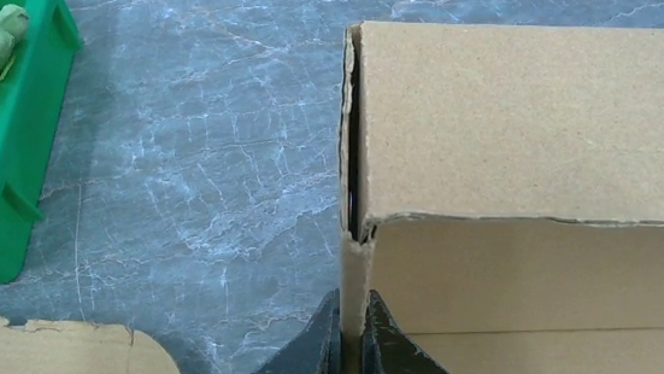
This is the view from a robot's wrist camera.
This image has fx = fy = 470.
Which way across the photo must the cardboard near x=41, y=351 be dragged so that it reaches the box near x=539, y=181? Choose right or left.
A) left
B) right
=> B)
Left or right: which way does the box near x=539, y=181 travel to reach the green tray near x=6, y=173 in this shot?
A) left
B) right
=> A)
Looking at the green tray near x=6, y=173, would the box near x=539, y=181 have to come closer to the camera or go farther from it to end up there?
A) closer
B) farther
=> B)
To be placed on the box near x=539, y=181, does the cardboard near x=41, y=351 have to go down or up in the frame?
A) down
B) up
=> B)
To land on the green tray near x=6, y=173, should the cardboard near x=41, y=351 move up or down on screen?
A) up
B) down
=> A)
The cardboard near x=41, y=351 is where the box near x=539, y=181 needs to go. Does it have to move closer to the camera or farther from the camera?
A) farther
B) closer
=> A)
